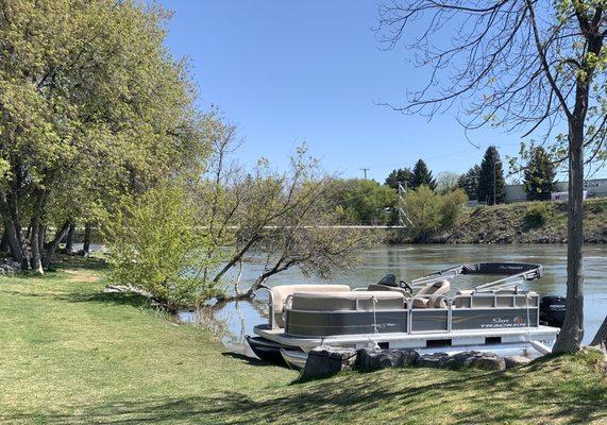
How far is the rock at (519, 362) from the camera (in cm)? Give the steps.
Opposite edges: (505, 364), (530, 358)
Real span ≈ 31.5 cm
Span in pixels = √((530 − 505)² + (364 − 358)²) = 26 px
Focal length ≈ 560 px
Distance from the camera = focal length × real span / span in pixels = 560 × 31.5 / 26 = 678.5 cm
